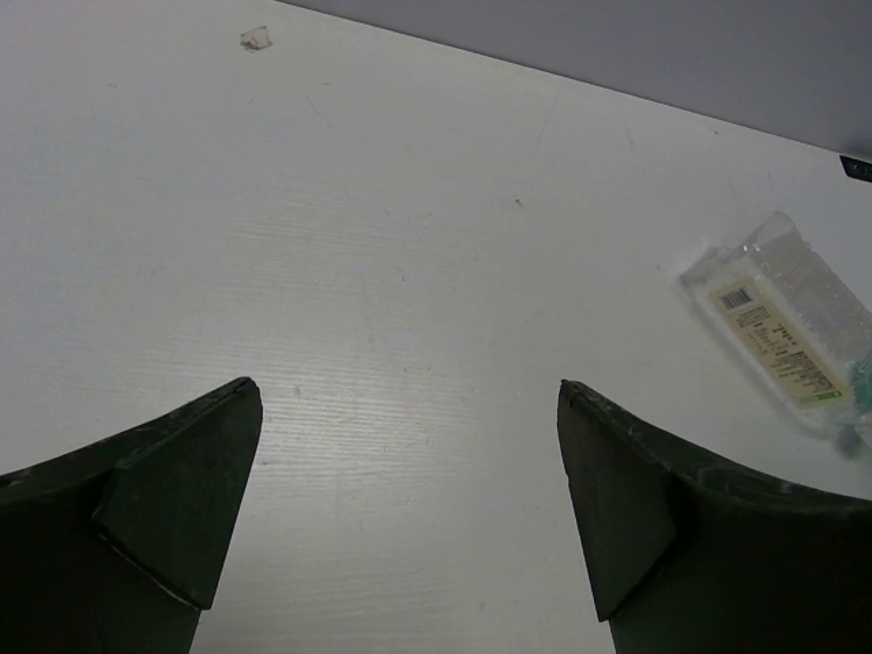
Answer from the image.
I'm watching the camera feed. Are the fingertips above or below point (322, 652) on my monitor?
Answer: The fingertips appear above point (322, 652) in the photo.
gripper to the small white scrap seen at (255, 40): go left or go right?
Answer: I'd say left.
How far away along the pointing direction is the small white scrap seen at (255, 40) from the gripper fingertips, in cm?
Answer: Approximately 39.3 cm.
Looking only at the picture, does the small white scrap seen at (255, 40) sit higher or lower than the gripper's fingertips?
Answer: In the picture, the small white scrap seen at (255, 40) appears higher than the gripper's fingertips.
